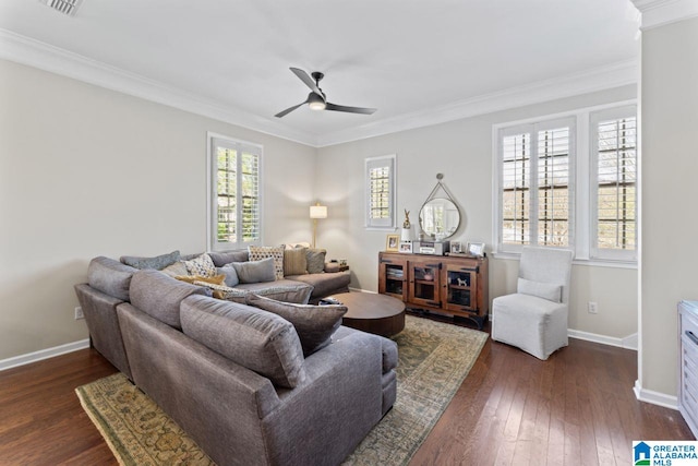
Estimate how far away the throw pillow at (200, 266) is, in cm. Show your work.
Opposite edges: (188, 273), (213, 262)
Actual size: about 33.4 cm
Size in the image = sqrt((213 - 188)^2 + (273 - 262)^2) = 27 px
Focal length: about 300 px
Distance from the camera = focal length * actual size / size in the image = 300 * 33.4 / 27 = 371.1 cm
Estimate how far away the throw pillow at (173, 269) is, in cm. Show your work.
Opposite edges: (162, 271), (186, 267)
Actual size: about 27.2 cm
Size in the image = sqrt((186 - 162)^2 + (271 - 267)^2) = 24 px
Distance from the camera = focal length * actual size / size in the image = 300 * 27.2 / 24 = 340.0 cm
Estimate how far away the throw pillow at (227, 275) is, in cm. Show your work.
Opposite edges: (225, 264), (233, 287)
Actual size: about 31.0 cm
Size in the image = sqrt((233 - 225)^2 + (287 - 264)^2) = 24 px
Distance from the camera = focal length * actual size / size in the image = 300 * 31.0 / 24 = 387.5 cm
